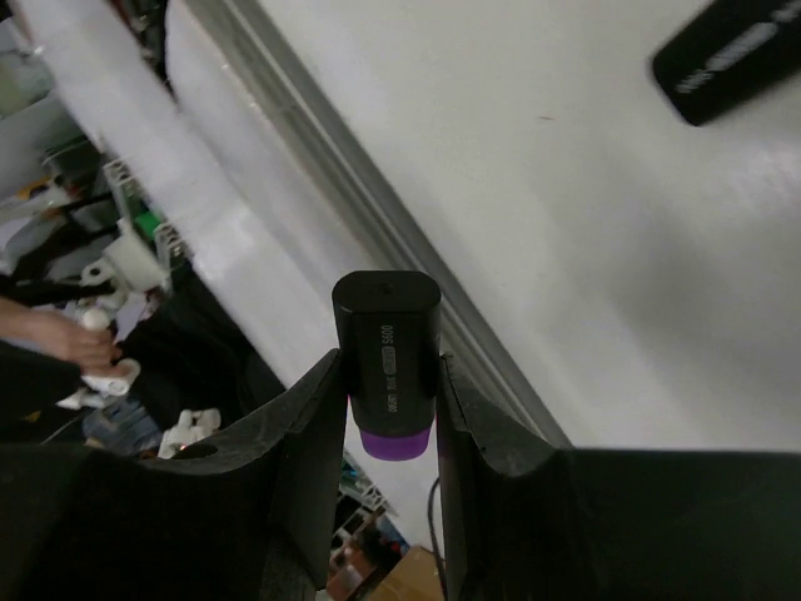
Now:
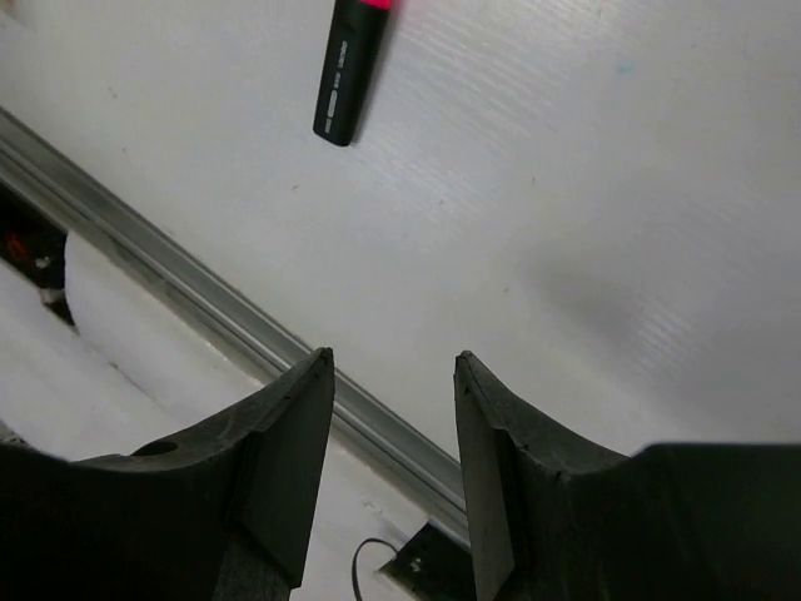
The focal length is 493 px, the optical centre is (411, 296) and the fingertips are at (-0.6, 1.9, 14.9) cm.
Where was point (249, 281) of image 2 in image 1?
[409, 176]
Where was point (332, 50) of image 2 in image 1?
out of view
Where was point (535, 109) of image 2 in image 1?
out of view
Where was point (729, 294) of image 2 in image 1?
out of view
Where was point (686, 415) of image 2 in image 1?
out of view
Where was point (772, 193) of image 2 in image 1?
out of view
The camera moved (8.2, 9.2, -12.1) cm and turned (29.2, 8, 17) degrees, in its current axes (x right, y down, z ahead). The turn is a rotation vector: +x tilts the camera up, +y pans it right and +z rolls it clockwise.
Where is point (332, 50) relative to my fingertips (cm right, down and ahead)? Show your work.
In image 1: out of view, so can't triangulate
Depth ≈ 24.5 cm
Right of the camera ≈ -4.0 cm
Down from the camera ≈ -12.4 cm
Offset = (right, down, depth) − fingertips = (-4.0, -12.4, 24.5) − (-0.6, 1.9, 14.9) = (-3.4, -14.3, 9.6) cm
Between the fingers? no
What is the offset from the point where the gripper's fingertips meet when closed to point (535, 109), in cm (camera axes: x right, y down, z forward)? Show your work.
In image 1: out of view, so can't triangulate
Depth ≈ 22.6 cm
Right of the camera = (x − centre x) × depth ÷ focal length = (535 − 411) × 22.6 ÷ 493 = 5.7 cm
Down from the camera = (y − centre y) × depth ÷ focal length = (109 − 296) × 22.6 ÷ 493 = -8.6 cm
Offset = (right, down, depth) − fingertips = (5.7, -8.6, 22.6) − (-0.6, 1.9, 14.9) = (6.3, -10.5, 7.7) cm
Between the fingers? no
